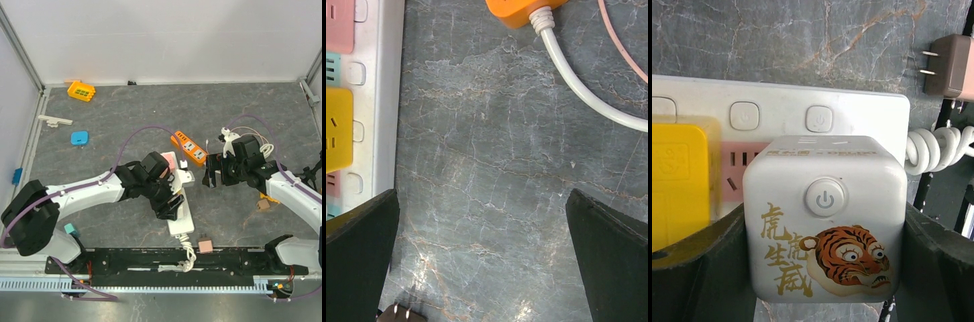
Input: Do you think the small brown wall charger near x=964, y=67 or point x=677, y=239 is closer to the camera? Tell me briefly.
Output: Pretty sure it's point x=677, y=239.
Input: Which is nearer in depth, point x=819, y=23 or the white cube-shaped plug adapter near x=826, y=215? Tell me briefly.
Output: The white cube-shaped plug adapter near x=826, y=215.
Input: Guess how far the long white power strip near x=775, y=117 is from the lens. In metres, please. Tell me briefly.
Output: Approximately 0.164 meters.
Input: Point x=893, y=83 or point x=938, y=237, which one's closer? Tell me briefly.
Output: Point x=938, y=237 is in front.
